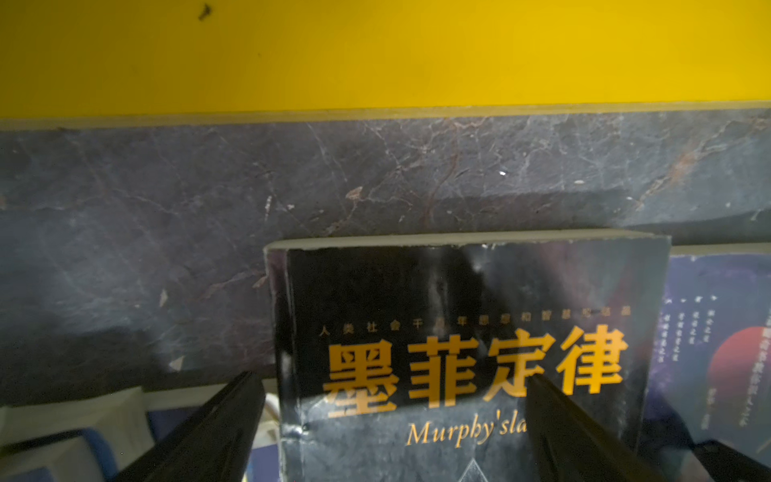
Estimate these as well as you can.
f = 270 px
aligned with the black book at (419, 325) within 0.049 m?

yes

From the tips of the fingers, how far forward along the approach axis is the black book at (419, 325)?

In the gripper's forward direction, the gap from the tips to the black book at (419, 325) measures 0.3 in.

